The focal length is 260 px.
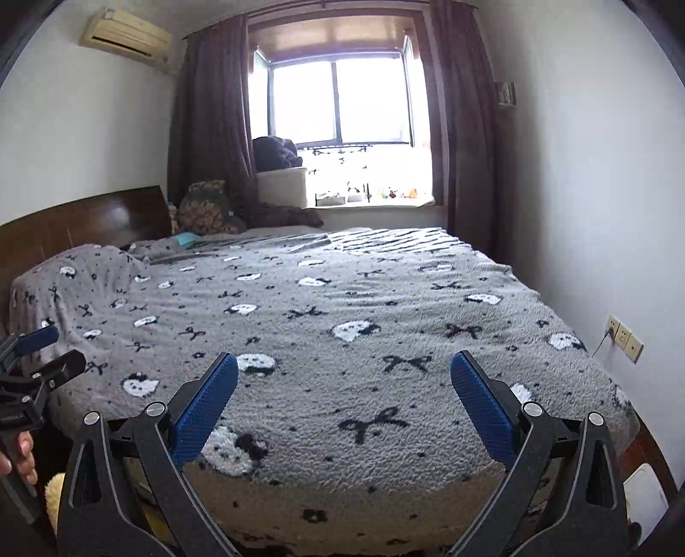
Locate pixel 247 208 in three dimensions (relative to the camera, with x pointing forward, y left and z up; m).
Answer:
(1.818, 0.696, 0.542)

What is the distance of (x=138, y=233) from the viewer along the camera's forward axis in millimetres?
1367

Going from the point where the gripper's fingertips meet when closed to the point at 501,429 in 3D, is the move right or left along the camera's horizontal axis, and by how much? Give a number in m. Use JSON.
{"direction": "right", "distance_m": 0.052}

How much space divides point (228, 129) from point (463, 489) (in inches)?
84.14

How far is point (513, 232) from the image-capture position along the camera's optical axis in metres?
1.603

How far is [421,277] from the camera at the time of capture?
759 mm

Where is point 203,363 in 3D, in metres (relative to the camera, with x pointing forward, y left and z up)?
(0.434, 0.262, -0.156)

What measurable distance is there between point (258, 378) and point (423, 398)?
0.869ft

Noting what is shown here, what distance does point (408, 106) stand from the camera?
212.5cm

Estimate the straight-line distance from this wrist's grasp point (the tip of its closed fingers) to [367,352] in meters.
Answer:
0.343

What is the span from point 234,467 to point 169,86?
8.503 ft

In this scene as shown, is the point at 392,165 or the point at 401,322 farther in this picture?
the point at 392,165

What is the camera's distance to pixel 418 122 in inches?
82.83

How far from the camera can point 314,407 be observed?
0.340m

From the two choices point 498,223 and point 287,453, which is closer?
point 287,453

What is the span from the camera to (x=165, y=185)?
167.6cm

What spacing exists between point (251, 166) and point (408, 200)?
4.288ft

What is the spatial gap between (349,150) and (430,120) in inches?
27.17

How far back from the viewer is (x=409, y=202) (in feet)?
6.429

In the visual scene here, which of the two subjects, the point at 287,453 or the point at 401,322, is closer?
the point at 287,453

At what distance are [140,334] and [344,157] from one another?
217.4 centimetres

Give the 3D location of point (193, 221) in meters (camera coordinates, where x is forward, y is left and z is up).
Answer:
(1.707, 1.099, 0.448)

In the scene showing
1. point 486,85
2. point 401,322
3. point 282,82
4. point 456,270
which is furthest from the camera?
point 282,82

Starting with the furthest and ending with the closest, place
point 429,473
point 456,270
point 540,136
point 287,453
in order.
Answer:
1. point 540,136
2. point 456,270
3. point 287,453
4. point 429,473

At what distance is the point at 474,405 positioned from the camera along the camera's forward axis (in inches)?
3.48

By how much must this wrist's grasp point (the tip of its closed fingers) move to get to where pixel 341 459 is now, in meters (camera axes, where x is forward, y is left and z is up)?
(0.127, 0.001, -0.170)

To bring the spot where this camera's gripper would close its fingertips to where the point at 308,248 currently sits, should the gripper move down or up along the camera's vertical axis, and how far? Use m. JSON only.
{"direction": "up", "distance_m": 0.184}
